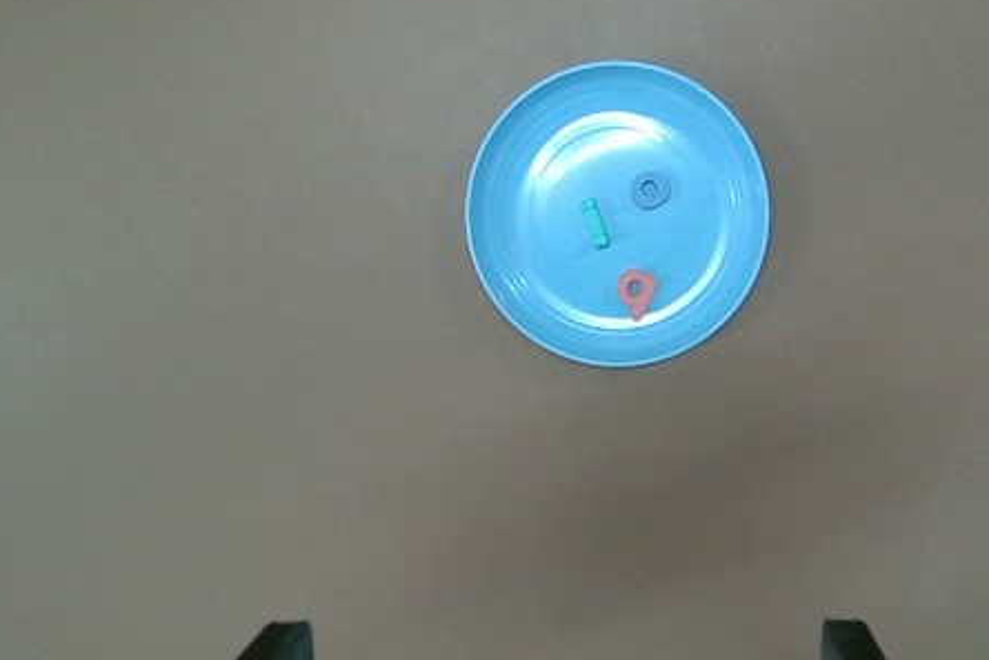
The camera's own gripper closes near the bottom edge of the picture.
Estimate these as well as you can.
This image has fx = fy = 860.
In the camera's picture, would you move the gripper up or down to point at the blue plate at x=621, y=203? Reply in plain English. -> Head up to aim at the blue plate.
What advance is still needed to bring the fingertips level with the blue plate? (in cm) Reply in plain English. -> 42.1 centimetres from the fingertips.
